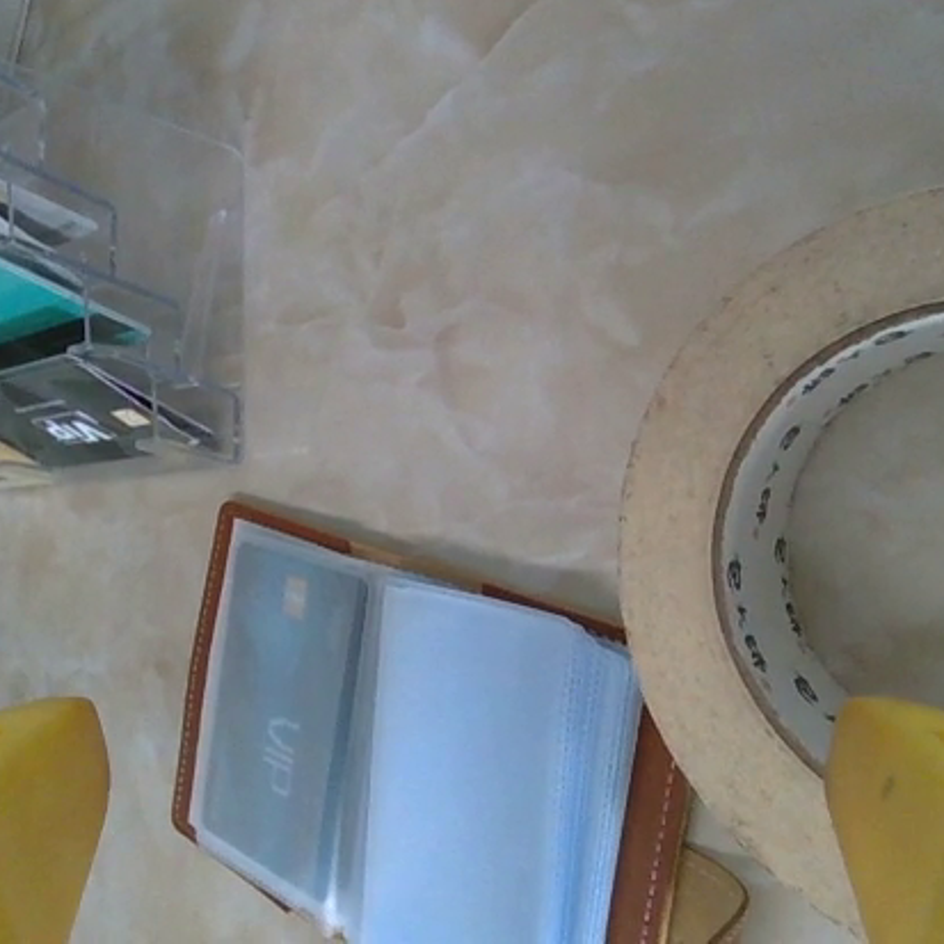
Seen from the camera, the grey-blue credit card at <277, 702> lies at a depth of 247 mm.
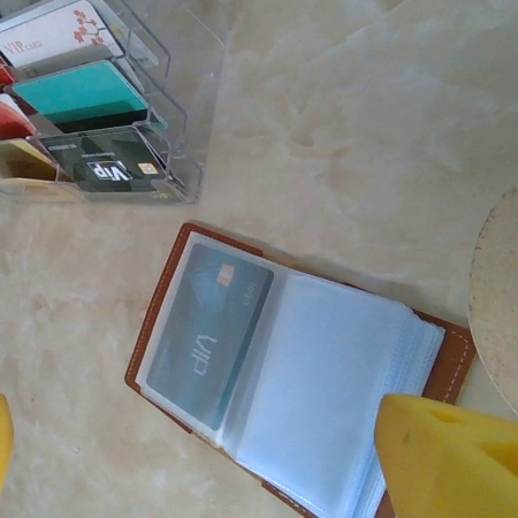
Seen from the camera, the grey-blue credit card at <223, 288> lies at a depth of 237 mm.
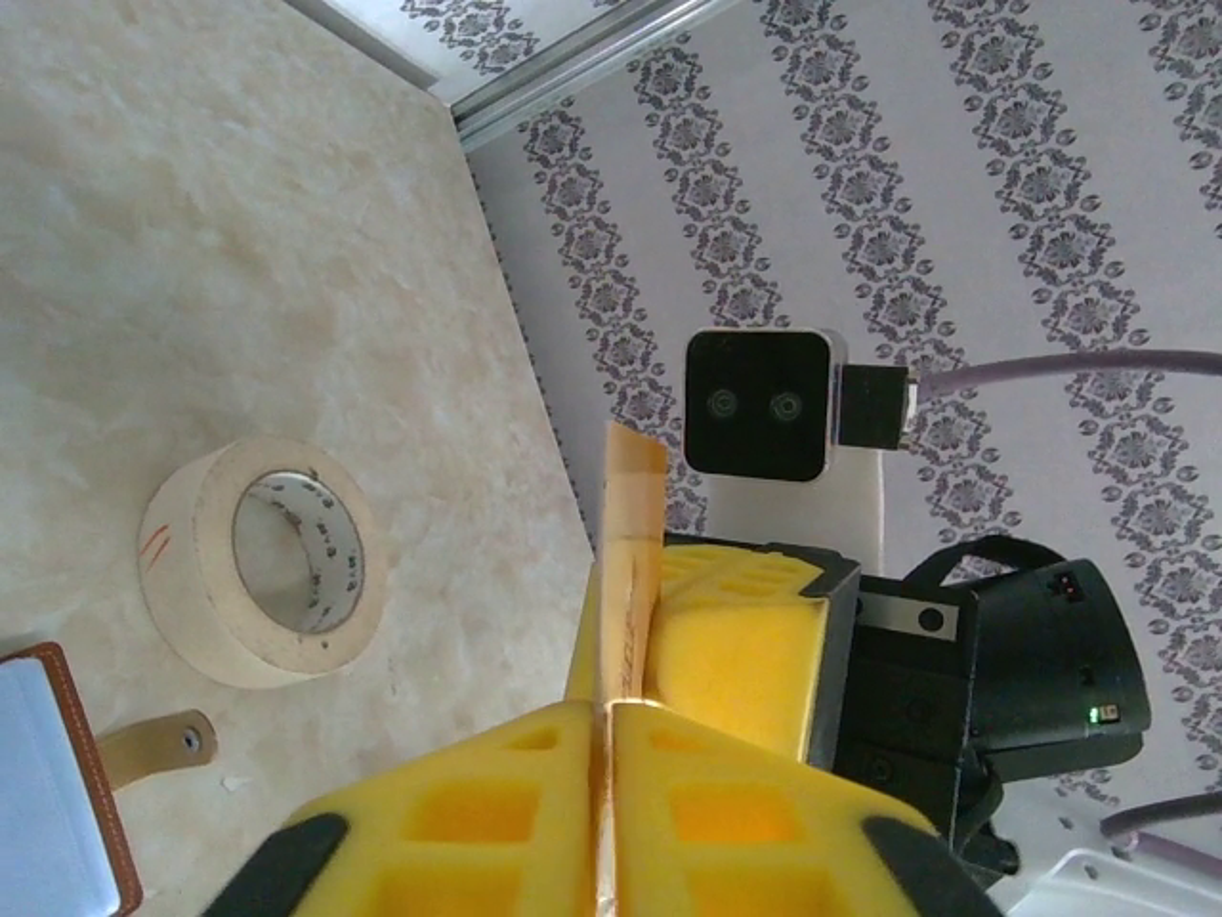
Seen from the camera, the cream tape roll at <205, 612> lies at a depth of 306 mm.
